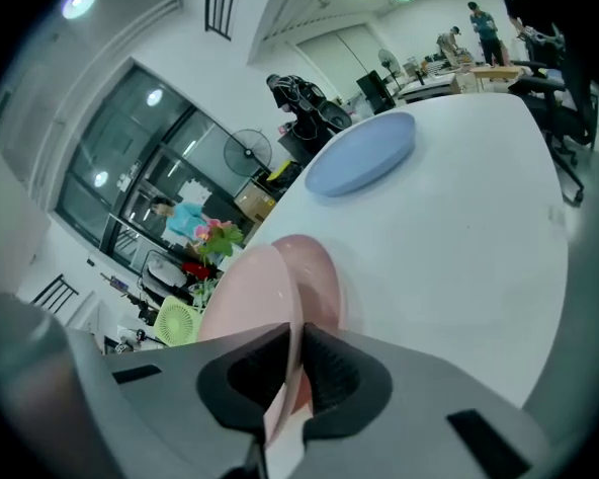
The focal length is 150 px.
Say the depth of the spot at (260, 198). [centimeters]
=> Somewhere near 246.1 centimeters.
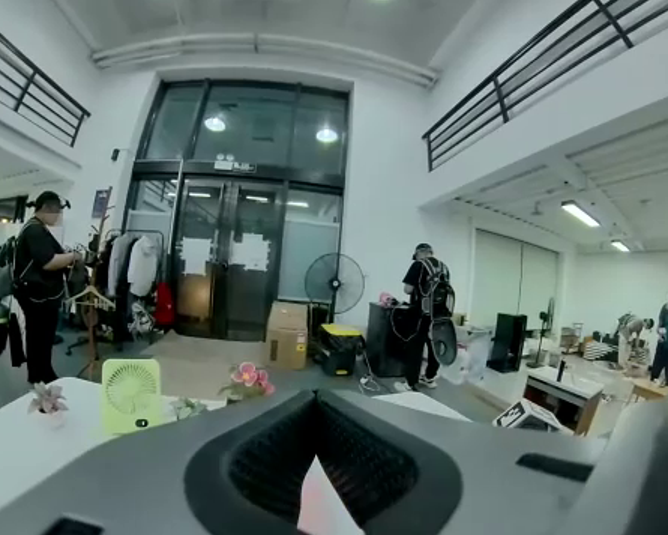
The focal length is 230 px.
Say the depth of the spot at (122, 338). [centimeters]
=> Somewhere near 228.1 centimeters.
